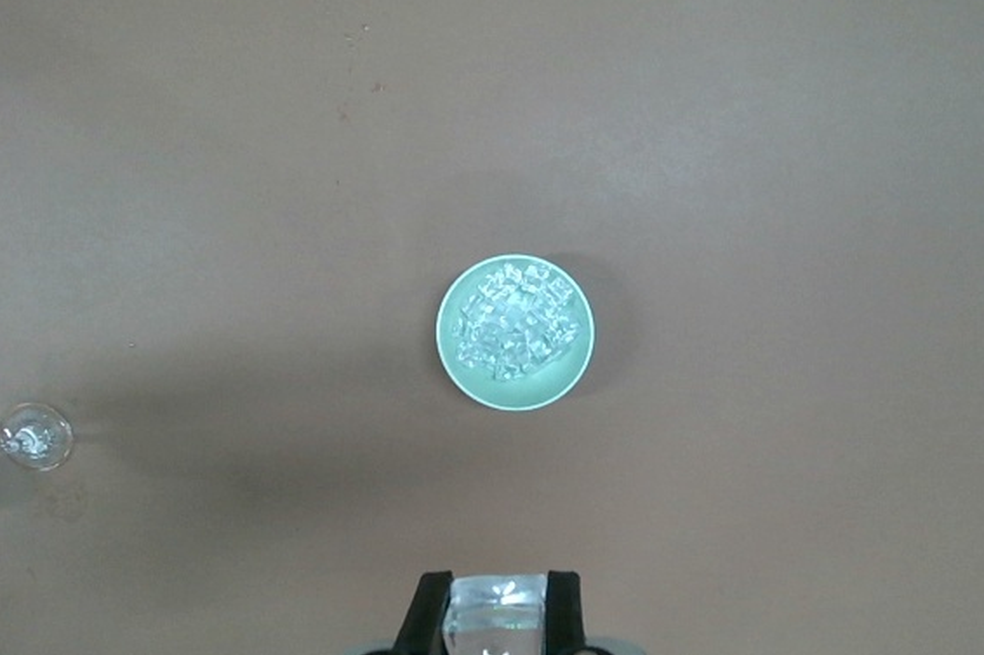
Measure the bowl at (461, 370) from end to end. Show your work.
Actual span: about 13.8 cm
Opposite edges: (435, 332), (595, 332)
Span in the image = 595 - 435 = 160 px
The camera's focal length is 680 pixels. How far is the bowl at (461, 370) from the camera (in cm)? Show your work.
Distance from the camera = focal length * actual span / span in the image = 680 * 13.8 / 160 = 58.6 cm
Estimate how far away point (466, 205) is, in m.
0.607
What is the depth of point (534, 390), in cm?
59.8
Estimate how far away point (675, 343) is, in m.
0.626
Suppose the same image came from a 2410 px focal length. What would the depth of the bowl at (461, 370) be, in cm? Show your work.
Distance from the camera = focal length * actual span / span in the image = 2410 * 13.8 / 160 = 207.9 cm
